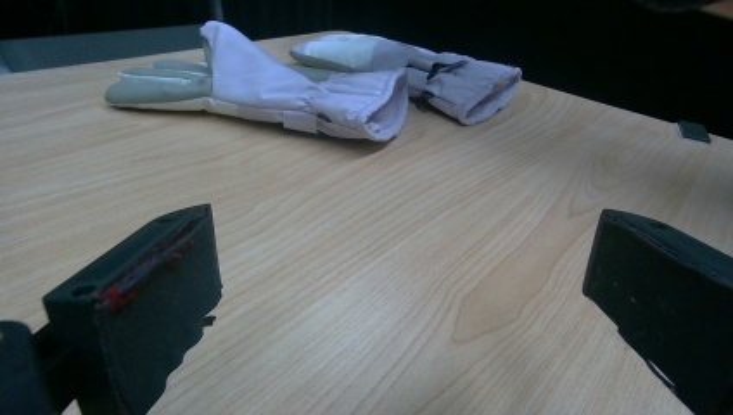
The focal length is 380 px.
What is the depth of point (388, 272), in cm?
18.1
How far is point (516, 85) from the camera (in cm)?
38.1
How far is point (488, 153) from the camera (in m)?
0.29
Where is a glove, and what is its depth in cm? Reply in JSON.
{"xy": [467, 85], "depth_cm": 32.7}
